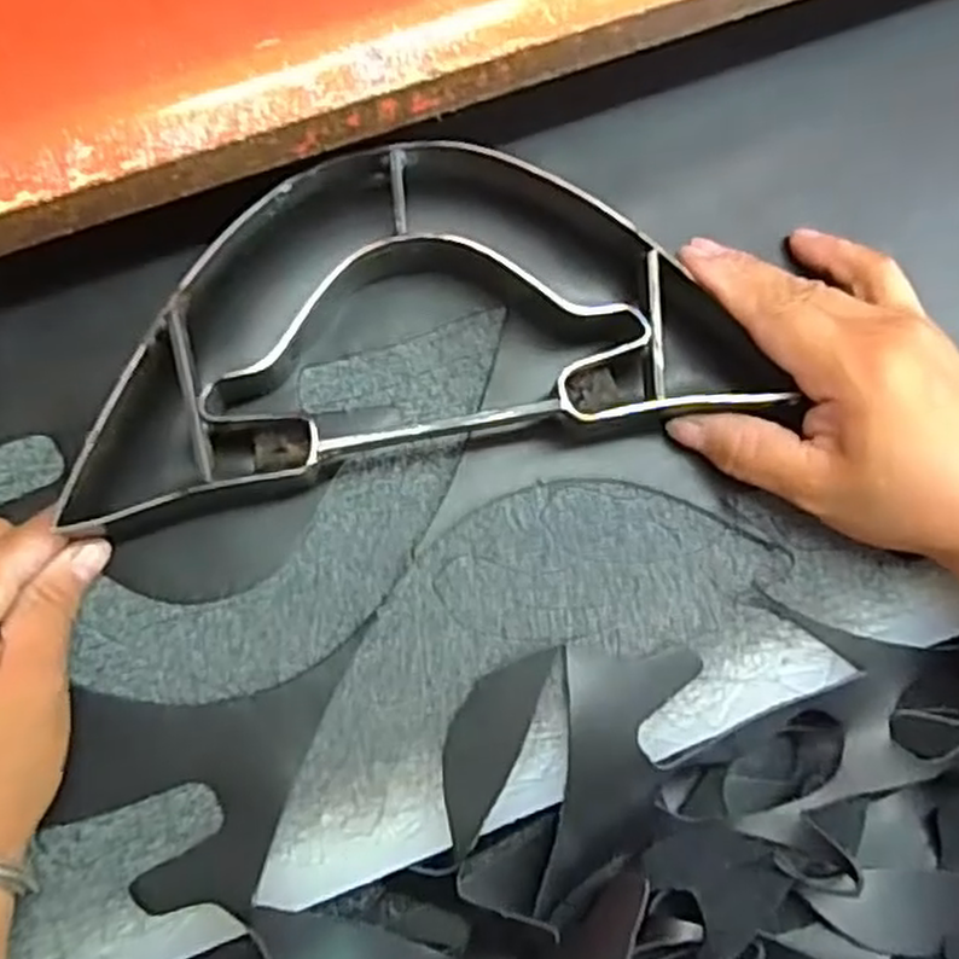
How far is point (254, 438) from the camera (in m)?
0.325
